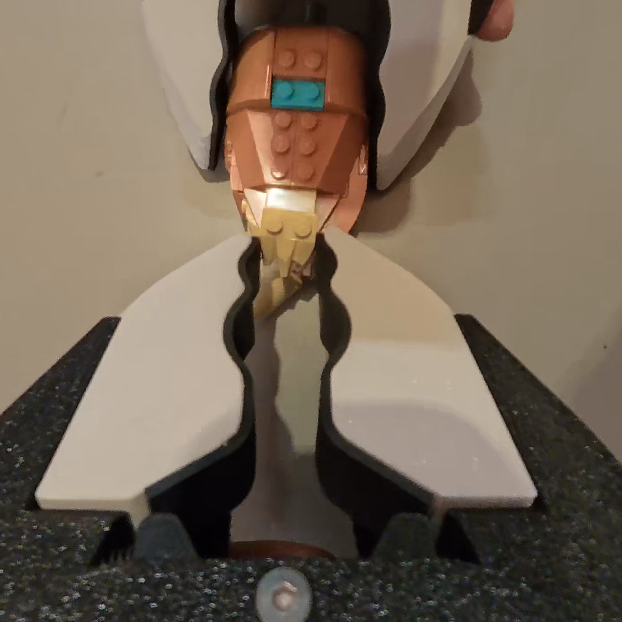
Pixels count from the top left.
Prompt: Under 40 mm from the camera, the surface at (542, 462)? Yes or no?
Response: no

Prompt: Depth reading at the surface at (254, 175) in millimetres?
Response: The depth of the surface at (254, 175) is 147 mm.

Prompt: What distance separates the surface at (404, 42) from the camera in millimetres?
Response: From the viewpoint of this photo, the surface at (404, 42) is 127 mm away.

Prompt: Relative to the camera, is the surface at (594, 295) farther off than the surface at (124, 598)? Yes or no?
Response: yes

